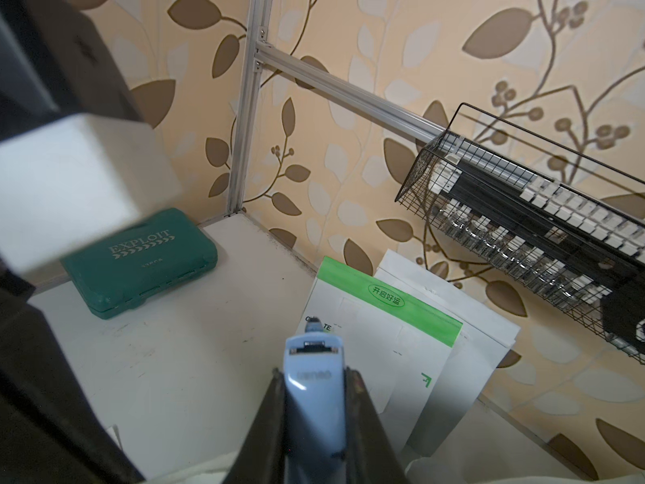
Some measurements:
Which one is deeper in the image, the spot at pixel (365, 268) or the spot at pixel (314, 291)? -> spot at pixel (365, 268)
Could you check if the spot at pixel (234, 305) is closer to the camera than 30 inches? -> Yes
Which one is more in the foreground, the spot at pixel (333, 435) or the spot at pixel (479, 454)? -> spot at pixel (333, 435)
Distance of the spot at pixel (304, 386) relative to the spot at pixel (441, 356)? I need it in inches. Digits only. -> 13.1
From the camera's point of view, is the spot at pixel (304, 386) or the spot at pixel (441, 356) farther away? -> spot at pixel (441, 356)
